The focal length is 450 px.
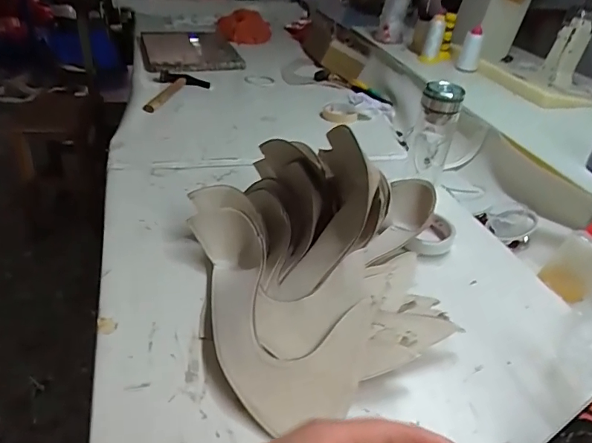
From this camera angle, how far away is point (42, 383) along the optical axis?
1215 mm

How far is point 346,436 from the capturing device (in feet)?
0.91

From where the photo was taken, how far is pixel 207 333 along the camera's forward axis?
0.53 metres

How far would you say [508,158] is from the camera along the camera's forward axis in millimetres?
966

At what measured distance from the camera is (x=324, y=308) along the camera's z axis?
1.683 feet

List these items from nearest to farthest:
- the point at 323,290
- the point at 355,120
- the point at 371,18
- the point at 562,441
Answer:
the point at 562,441 → the point at 323,290 → the point at 355,120 → the point at 371,18

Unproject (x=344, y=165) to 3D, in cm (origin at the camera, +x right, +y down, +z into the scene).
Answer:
(7.1, -8.2, 65.6)

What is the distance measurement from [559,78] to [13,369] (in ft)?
5.43

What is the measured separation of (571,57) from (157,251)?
1156 millimetres

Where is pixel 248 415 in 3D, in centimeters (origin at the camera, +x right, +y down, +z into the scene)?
(-4.7, 19.4, 45.2)

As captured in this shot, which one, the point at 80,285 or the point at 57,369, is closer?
the point at 57,369

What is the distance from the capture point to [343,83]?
4.627 ft

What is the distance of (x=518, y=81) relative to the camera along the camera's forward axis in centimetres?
119.1

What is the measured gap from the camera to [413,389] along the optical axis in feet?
1.63

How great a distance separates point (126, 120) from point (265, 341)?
69.5 centimetres

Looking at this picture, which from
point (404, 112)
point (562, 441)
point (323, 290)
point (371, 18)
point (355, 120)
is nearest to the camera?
point (562, 441)

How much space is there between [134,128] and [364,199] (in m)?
0.62

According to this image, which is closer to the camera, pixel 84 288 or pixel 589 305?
pixel 589 305

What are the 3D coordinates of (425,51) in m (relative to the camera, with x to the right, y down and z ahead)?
(0.395, -0.517, 1.374)

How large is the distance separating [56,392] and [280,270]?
3.190 feet

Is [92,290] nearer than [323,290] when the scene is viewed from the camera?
No

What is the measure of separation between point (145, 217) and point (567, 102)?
109.2 centimetres

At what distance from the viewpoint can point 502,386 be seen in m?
0.51
